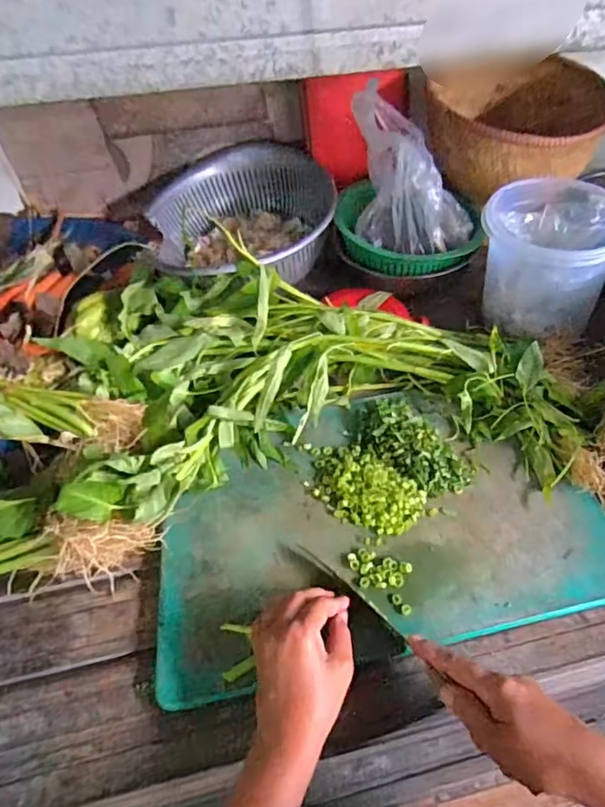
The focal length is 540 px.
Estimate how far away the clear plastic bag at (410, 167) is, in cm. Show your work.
Endpoints: (368, 81), (462, 246)
Physical span: about 25.2 cm
Span in the image = sqrt((462 - 368)^2 + (246 - 81)^2) = 190 px
Depth = focal length * physical span / span in the image = 540 * 25.2 / 190 = 71.6 cm
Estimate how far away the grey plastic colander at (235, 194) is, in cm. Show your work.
Endpoints: (146, 211), (335, 211)
Physical span: about 29.0 cm
Span in the image = 335 - 146 = 189 px
Depth = focal length * physical span / span in the image = 540 * 29.0 / 189 = 82.9 cm
